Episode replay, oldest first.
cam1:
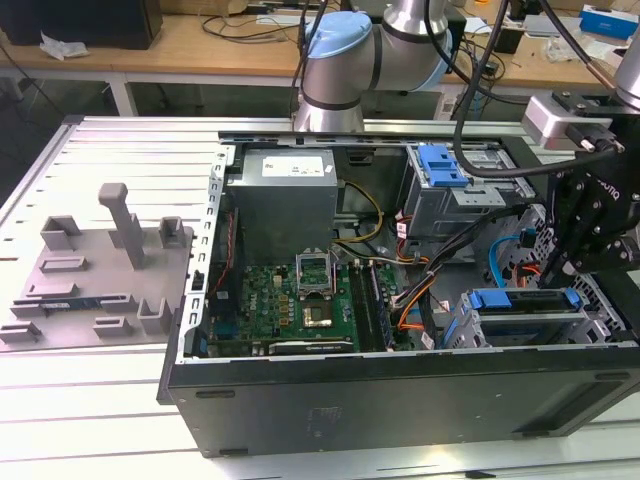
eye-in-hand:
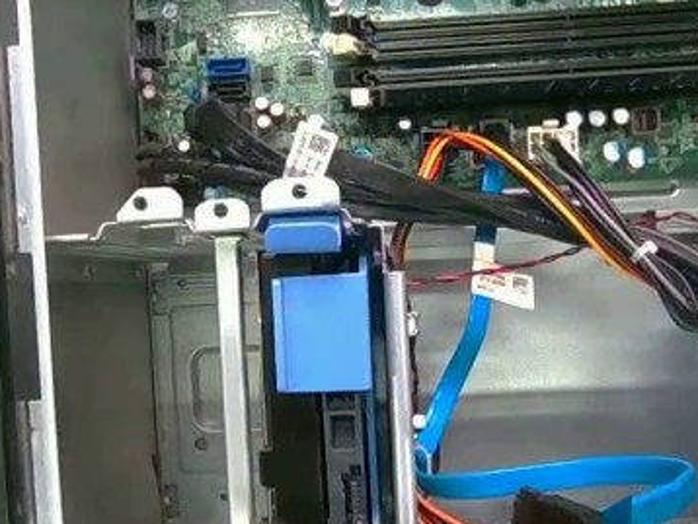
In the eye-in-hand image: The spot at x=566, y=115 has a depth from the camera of 30.6 centimeters.
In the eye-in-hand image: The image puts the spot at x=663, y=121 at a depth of 31.0 centimeters.
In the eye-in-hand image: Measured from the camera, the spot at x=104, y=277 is 26.7 centimeters away.
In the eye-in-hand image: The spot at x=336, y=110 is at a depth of 31.4 centimeters.
